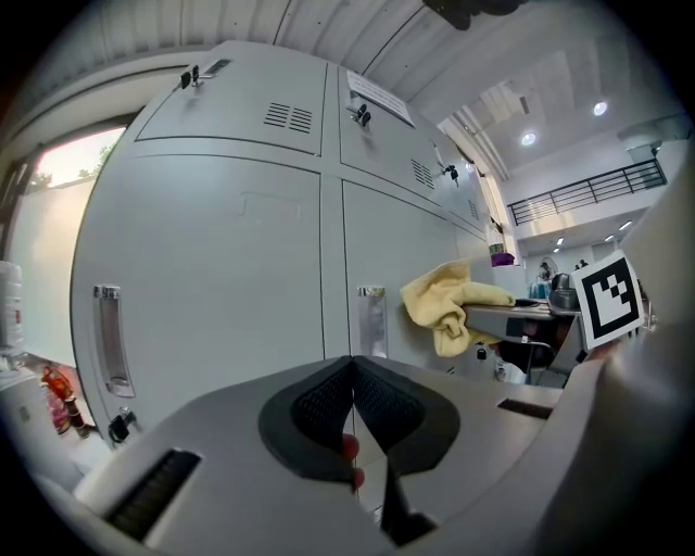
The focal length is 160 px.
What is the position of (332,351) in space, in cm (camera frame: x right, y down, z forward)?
(-1.7, 8.0, 16.8)

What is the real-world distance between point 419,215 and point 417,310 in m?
0.184

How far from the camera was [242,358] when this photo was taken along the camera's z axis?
0.411ft

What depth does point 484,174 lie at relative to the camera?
412.6 centimetres

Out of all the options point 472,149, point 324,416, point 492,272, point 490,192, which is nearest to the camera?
point 324,416

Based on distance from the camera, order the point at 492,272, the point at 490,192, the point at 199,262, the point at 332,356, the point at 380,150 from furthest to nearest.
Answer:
the point at 490,192 > the point at 492,272 > the point at 380,150 > the point at 332,356 > the point at 199,262

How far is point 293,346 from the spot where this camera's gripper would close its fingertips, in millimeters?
75

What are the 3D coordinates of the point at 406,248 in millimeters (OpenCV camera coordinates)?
(90, -45, 245)

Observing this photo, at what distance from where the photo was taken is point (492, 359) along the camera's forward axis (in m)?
0.406

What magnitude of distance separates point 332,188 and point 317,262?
10.1 centimetres

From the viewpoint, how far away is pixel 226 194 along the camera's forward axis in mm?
133

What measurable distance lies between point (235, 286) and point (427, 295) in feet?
0.672

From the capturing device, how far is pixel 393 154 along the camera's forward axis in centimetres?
27.3

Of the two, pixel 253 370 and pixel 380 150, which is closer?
pixel 253 370

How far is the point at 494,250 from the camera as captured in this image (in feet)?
1.960

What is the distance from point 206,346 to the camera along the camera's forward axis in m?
0.111

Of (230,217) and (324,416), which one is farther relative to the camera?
(230,217)

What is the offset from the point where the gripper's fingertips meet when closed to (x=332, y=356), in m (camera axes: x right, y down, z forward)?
(-0.025, 0.033, 0.057)

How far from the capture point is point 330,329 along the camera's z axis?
170 mm

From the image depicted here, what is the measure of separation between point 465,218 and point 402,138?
0.275 meters

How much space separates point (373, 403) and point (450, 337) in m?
0.145

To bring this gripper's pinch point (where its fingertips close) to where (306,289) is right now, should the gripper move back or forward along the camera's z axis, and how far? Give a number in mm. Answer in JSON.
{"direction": "forward", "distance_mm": 54}

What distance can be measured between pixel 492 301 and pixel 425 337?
0.123 metres

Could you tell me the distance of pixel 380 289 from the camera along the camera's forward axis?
0.687 ft

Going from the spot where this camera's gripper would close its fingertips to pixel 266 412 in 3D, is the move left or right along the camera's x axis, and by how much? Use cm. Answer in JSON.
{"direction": "left", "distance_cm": 4.0}

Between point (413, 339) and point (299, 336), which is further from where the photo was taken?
point (413, 339)

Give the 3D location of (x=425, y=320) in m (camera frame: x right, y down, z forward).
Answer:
(0.089, 0.051, 0.178)
